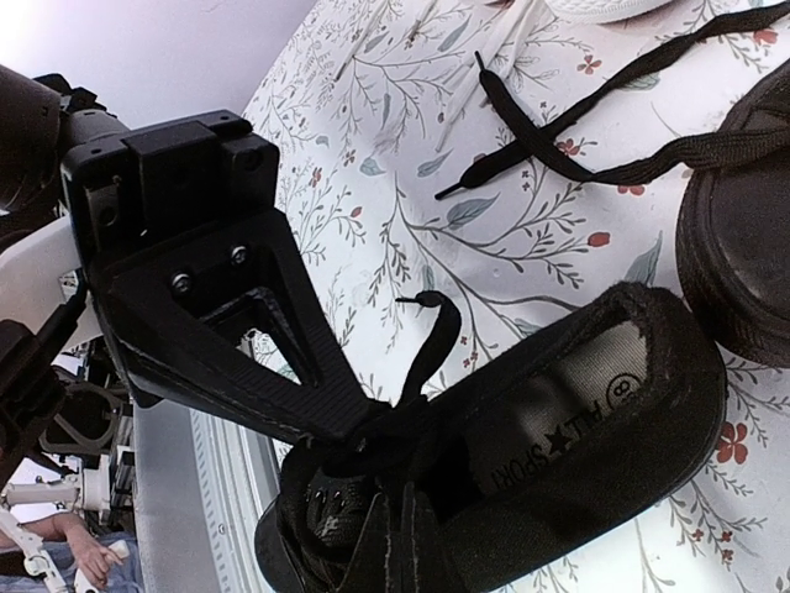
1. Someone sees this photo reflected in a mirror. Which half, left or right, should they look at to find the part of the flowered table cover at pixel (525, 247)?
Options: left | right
left
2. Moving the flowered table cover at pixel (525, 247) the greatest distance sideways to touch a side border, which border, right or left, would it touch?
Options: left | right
left
